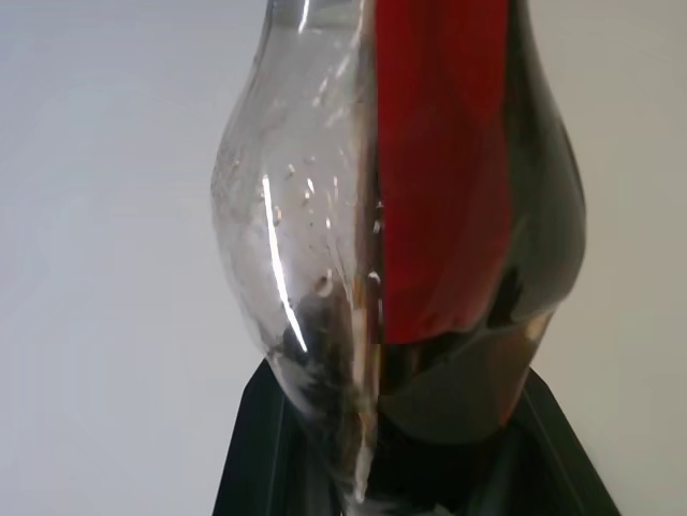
**How far are pixel column 265, row 464 and pixel column 248, row 453 from each other? [millimeters]**
3 mm

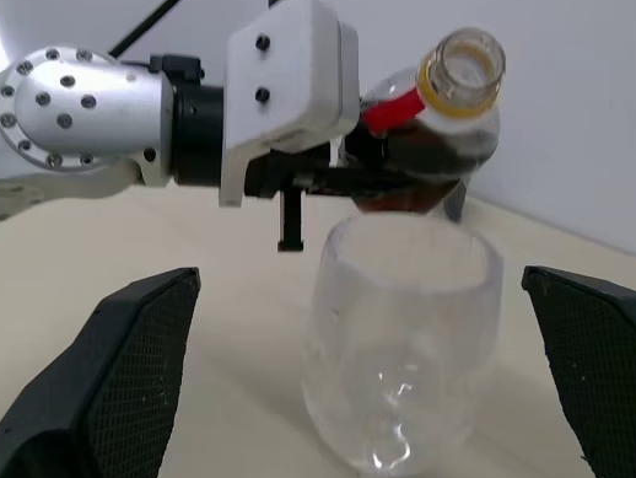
**How far are pixel column 192, row 76 and pixel column 165, row 316 from each other? [millimeters]**
163 mm

